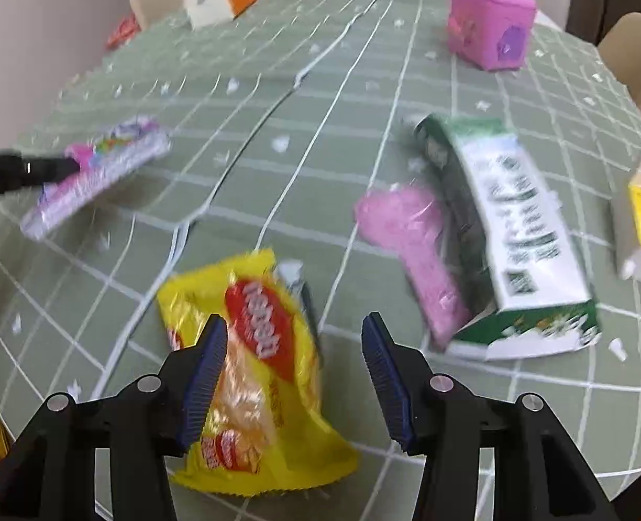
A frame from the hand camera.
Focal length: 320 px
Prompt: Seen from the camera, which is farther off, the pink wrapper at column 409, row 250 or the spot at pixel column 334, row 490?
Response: the pink wrapper at column 409, row 250

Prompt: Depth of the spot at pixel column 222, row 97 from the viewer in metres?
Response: 0.27 m

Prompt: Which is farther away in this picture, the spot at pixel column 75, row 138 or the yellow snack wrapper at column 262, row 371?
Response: the spot at pixel column 75, row 138

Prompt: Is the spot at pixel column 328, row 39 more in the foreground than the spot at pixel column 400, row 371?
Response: nope

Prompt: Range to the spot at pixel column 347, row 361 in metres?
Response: 0.14 m

